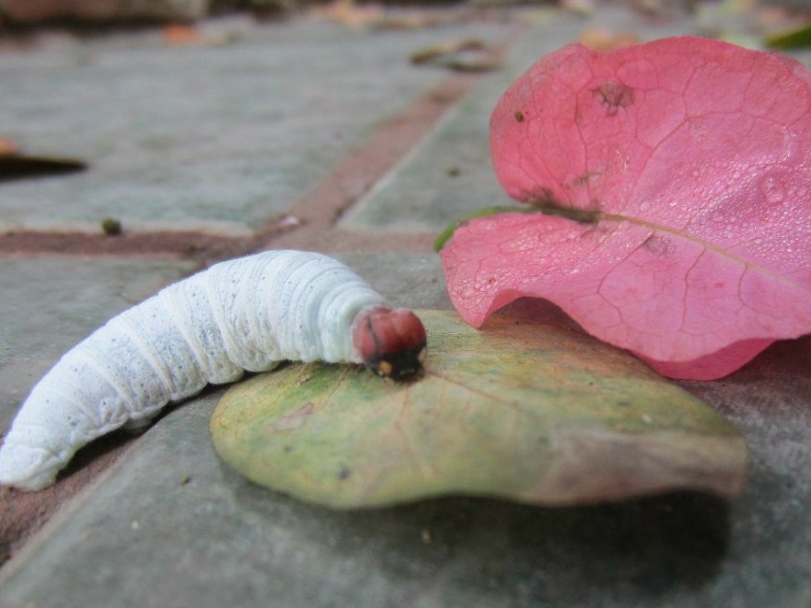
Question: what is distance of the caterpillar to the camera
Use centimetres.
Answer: 10.0 cm

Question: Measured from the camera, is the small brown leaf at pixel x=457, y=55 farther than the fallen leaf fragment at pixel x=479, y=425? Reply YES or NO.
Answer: YES

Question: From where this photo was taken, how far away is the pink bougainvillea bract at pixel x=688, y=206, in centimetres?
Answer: 10.1 cm

